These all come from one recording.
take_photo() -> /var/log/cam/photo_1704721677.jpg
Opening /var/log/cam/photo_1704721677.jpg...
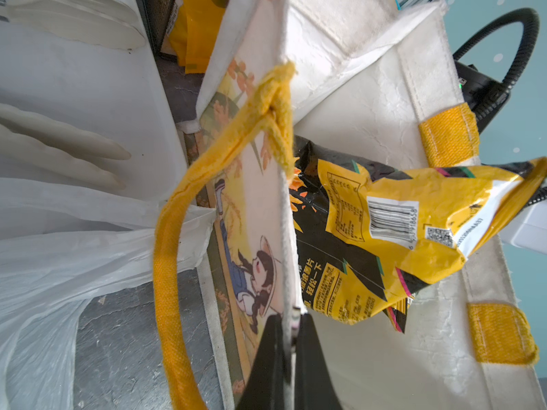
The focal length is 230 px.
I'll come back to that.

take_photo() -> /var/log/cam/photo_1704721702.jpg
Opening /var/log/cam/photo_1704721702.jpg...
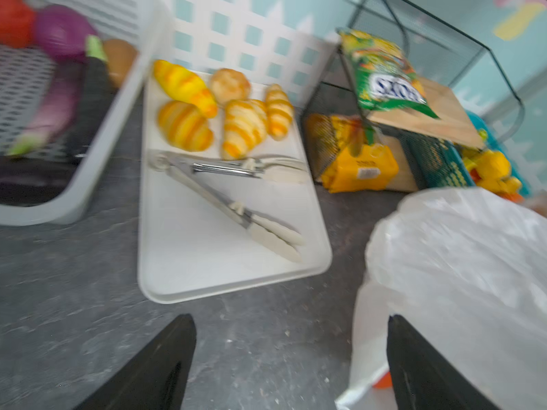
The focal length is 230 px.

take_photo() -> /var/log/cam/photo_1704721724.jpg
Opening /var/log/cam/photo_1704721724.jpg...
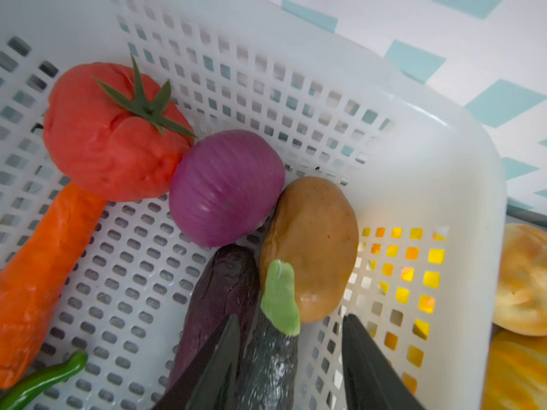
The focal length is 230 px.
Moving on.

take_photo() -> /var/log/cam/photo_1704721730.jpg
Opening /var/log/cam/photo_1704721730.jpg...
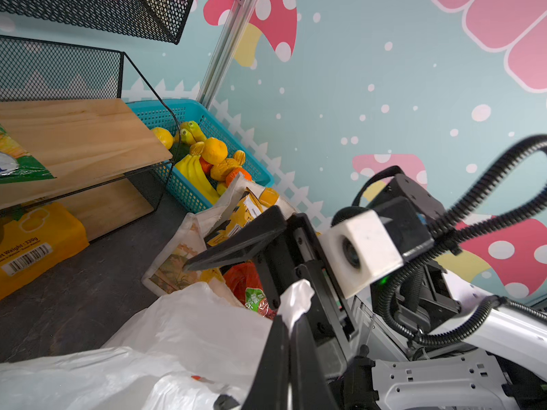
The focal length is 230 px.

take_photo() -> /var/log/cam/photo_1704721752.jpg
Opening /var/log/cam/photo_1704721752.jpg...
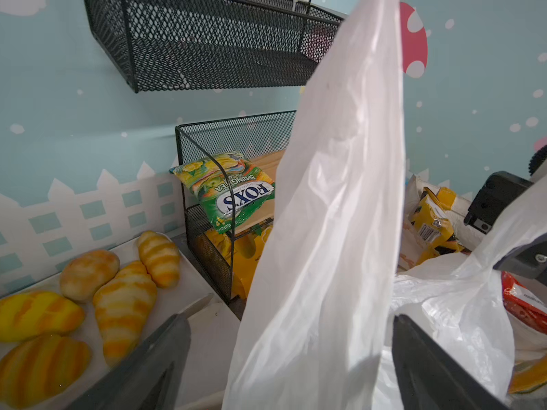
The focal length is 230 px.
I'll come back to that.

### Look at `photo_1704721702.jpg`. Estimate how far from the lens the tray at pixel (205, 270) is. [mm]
310 mm

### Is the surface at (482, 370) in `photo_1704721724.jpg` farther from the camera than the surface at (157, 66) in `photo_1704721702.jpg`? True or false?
False

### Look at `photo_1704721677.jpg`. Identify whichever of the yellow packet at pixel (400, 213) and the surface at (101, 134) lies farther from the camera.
The surface at (101, 134)

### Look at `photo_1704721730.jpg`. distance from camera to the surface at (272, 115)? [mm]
666 mm

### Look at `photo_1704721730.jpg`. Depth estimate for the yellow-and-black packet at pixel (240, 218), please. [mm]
411 mm

